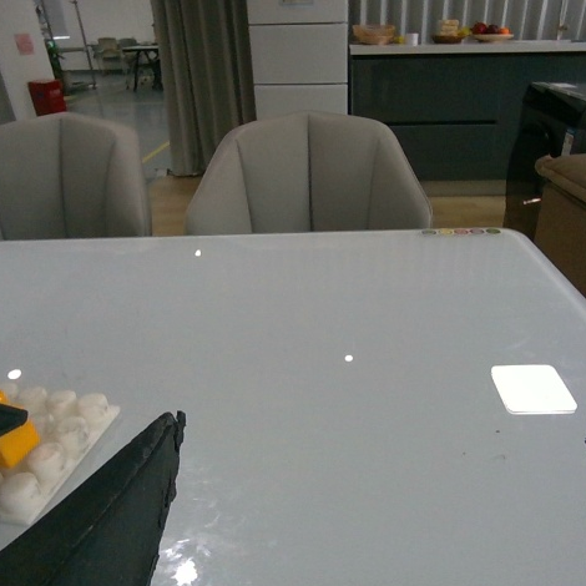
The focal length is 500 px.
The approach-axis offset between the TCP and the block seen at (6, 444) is 20 centimetres.
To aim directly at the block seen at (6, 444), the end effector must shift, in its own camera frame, down.
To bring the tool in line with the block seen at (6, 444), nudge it left.
